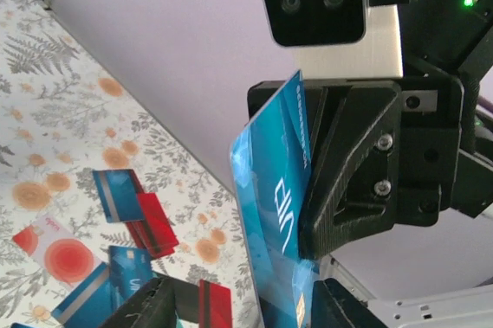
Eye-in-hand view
Would a camera move just long enough to touch the blue VIP card near (270, 147) be too short to touch the red VIP card near (214, 294)?
Yes

For a time-of-flight sensor at the lens, would the red VIP card near (214, 294) or the blue VIP card near (270, 147) return its echo later? Answer the blue VIP card near (270, 147) or the red VIP card near (214, 294).
The red VIP card

Suppose the image is mirrored top-to-bottom; is the red VIP card near (214, 294) then positioned higher in it than the blue VIP card near (270, 147)?
Yes

